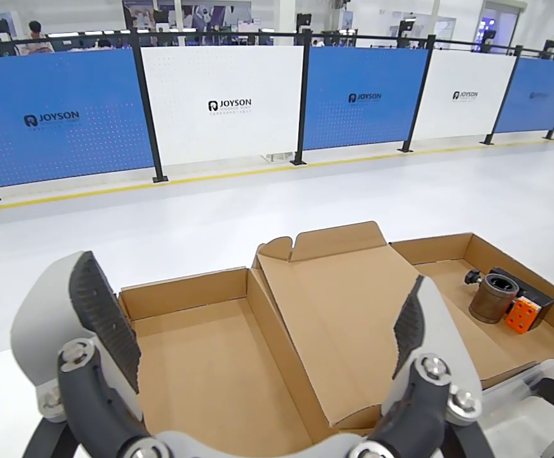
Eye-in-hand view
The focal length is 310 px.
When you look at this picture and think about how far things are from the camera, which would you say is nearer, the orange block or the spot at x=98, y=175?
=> The orange block.
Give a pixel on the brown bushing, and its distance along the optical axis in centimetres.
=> x=490, y=294, 50 cm
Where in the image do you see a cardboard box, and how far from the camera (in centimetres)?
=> x=216, y=359, 42 cm
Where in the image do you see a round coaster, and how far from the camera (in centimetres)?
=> Not in frame.
